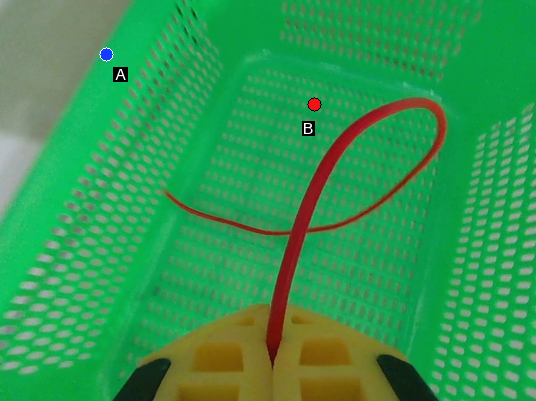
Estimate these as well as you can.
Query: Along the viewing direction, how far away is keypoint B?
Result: 26.7 centimetres
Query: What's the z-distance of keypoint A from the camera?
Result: 17.5 centimetres
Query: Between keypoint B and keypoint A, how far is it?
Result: 15.4 centimetres
